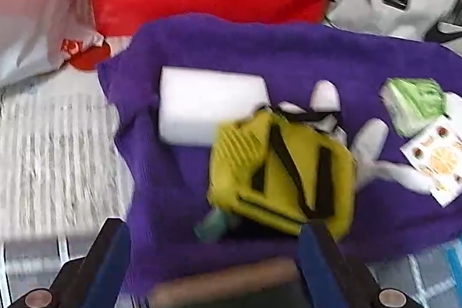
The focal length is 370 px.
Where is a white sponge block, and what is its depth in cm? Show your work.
Pixel: (199, 101)
Edge pixels: (209, 145), (216, 71)
Size in pixels = sqrt((216 - 209)^2 + (145 - 71)^2) = 74 px
Actual size: about 5.5 cm
Distance from the camera = focal length * actual size / size in pixels = 370 * 5.5 / 74 = 27.5 cm
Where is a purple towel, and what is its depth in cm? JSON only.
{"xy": [396, 221], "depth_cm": 26.5}
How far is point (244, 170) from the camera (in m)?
0.211
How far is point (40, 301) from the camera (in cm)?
7.3
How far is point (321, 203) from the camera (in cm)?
23.2
